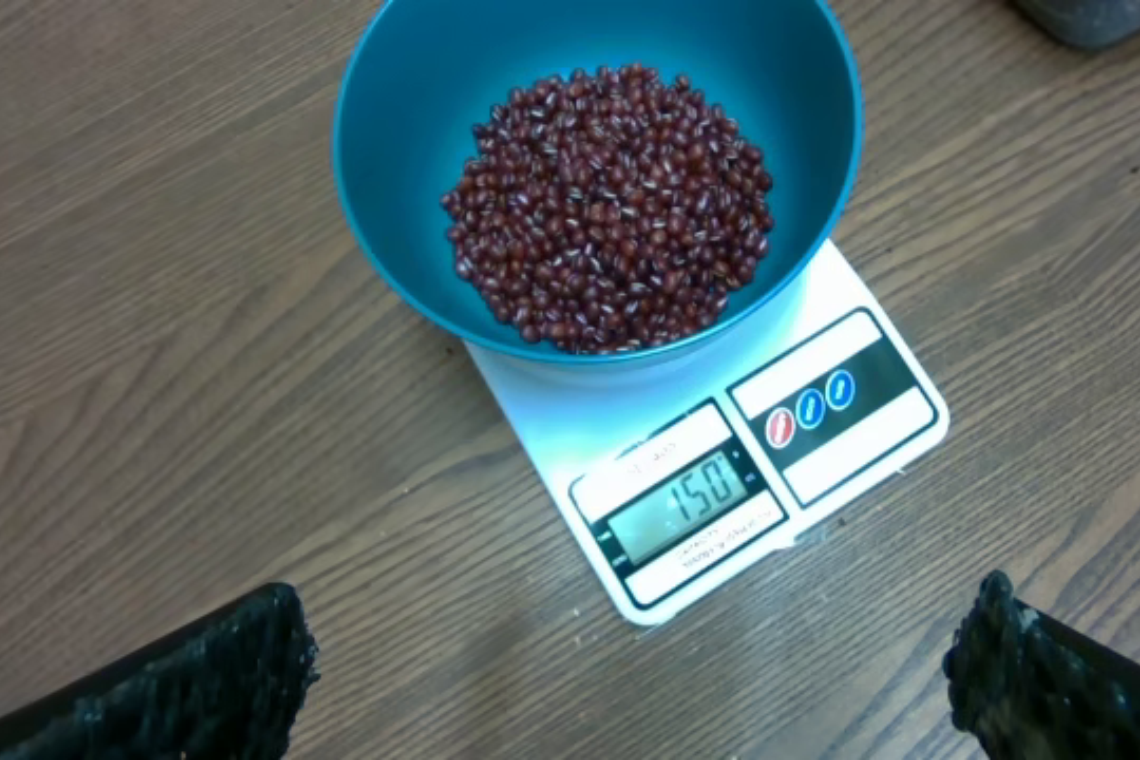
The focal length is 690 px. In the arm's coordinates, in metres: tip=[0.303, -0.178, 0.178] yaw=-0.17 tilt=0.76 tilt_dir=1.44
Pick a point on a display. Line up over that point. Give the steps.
Display: at (687, 503)
Where the gripper would land: (659, 604)
Offset right in the image: about 0.011 m
Offset up in the image: about 0.037 m
Image right, in the arm's axes = (cos(yaw), sin(yaw)) = (cos(-0.17), sin(-0.17)) = (0.986, -0.169)
Image up, in the arm's axes = (-sin(yaw), cos(yaw)) = (0.169, 0.986)
Move = offset right * image right + offset up * image up = 0.011 * (0.986, -0.169) + 0.037 * (0.169, 0.986) = (0.017, 0.035) m
New position = tip + move = (0.303, -0.178) + (0.017, 0.035) = (0.320, -0.143) m
Distance to move = sqrt(0.017^2 + 0.035^2) = 0.039 m
Lined up before the move (within 0.02 m)? 0.039 >= 0.02, so no
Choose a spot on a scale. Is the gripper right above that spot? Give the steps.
Scale: at (699, 452)
Where the gripper would land: (659, 604)
Offset right in the image: about 0.016 m
Offset up in the image: about 0.056 m
Image right, in the arm's axes = (cos(yaw), sin(yaw)) = (cos(-0.17), sin(-0.17)) = (0.986, -0.169)
Image up, in the arm's axes = (-sin(yaw), cos(yaw)) = (0.169, 0.986)
Move = offset right * image right + offset up * image up = 0.016 * (0.986, -0.169) + 0.056 * (0.169, 0.986) = (0.025, 0.053) m
New position = tip + move = (0.303, -0.178) + (0.025, 0.053) = (0.328, -0.125) m
Distance to move = sqrt(0.025^2 + 0.053^2) = 0.059 m
Lined up (within 0.02 m)? 0.059 >= 0.02, so no
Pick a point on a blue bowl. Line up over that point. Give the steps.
Blue bowl: at (446, 51)
Where the gripper would land: (659, 604)
Offset right in the image: about -0.077 m
Offset up in the image: about 0.196 m
Image right, in the arm's axes = (cos(yaw), sin(yaw)) = (cos(-0.17), sin(-0.17)) = (0.986, -0.169)
Image up, in the arm's axes = (-sin(yaw), cos(yaw)) = (0.169, 0.986)
Move = offset right * image right + offset up * image up = -0.077 * (0.986, -0.169) + 0.196 * (0.169, 0.986) = (-0.043, 0.206) m
New position = tip + move = (0.303, -0.178) + (-0.043, 0.206) = (0.260, 0.028) m
Distance to move = sqrt((-0.043)^2 + 0.206^2) = 0.210 m
Lined up before the move (within 0.02 m)? 0.210 >= 0.02, so no
